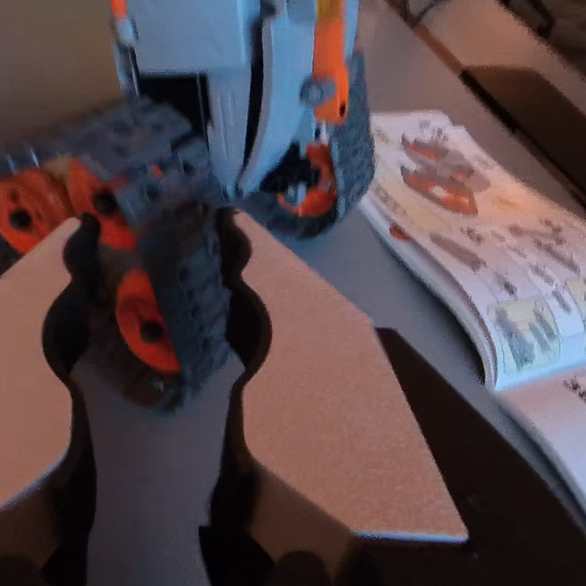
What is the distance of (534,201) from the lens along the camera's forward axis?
37.2 centimetres

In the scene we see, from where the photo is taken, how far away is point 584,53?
3.131 meters

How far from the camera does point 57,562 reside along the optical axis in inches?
5.83

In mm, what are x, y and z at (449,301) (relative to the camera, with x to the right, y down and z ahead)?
(66, 3, 279)

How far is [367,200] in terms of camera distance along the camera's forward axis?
0.312 m

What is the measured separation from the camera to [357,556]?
0.068 meters

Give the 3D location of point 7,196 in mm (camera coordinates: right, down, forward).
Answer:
(-92, -31, 160)

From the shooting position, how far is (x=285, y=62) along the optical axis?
0.149 m

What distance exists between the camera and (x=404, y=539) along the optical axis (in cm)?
6.9

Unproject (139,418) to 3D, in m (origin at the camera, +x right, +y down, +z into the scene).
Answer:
(-0.055, 0.043, 0.185)

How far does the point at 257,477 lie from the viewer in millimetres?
72

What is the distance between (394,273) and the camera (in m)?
0.291
